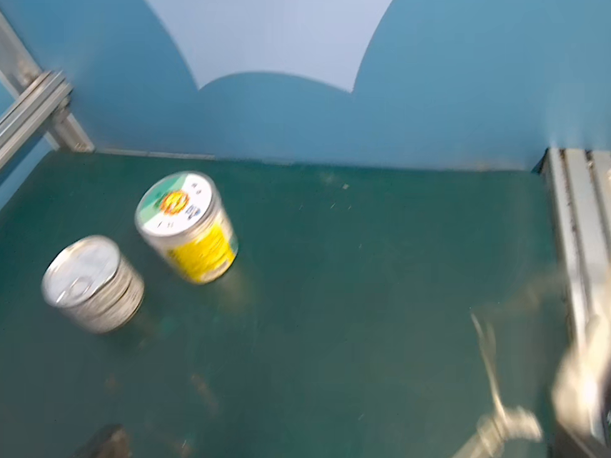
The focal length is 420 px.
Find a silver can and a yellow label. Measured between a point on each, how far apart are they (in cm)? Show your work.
Silver can: pixel (92, 284), depth ≈ 41.0 cm
Yellow label: pixel (201, 258), depth ≈ 43.8 cm
Difference in the image plane ≈ 9.9 cm
Depth difference = 43.8 − 41.0 = 2.8 cm
Total distance = √(difference in the image plane² + depth difference²) = √(9.9² + 2.8²) = 10.3 cm
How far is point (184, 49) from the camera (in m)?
0.503
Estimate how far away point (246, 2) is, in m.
0.447
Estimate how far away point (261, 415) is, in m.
0.374
